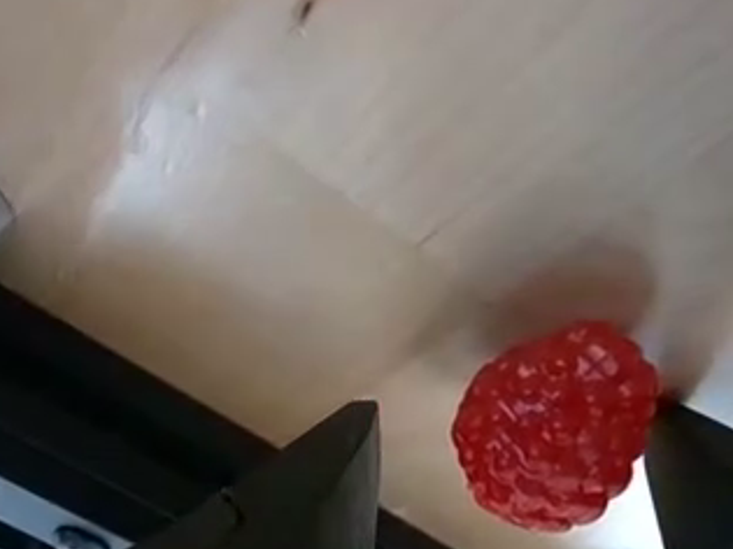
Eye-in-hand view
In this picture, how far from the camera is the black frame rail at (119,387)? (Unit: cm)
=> 12 centimeters from the camera.
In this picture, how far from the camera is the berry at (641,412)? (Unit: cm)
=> 9 centimeters from the camera.
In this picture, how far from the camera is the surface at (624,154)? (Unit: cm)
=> 8 centimeters from the camera.
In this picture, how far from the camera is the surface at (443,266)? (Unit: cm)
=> 9 centimeters from the camera.
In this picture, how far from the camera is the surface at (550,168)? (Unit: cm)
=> 8 centimeters from the camera.
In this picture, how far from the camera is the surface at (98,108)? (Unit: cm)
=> 9 centimeters from the camera.
